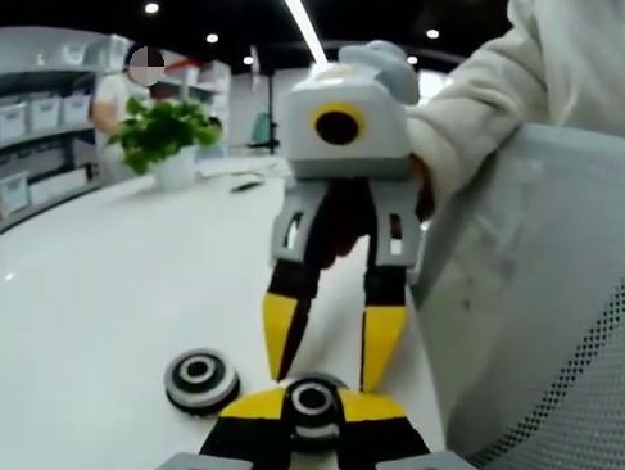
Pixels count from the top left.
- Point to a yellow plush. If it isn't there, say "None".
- None
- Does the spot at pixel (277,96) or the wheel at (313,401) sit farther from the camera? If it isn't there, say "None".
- the spot at pixel (277,96)
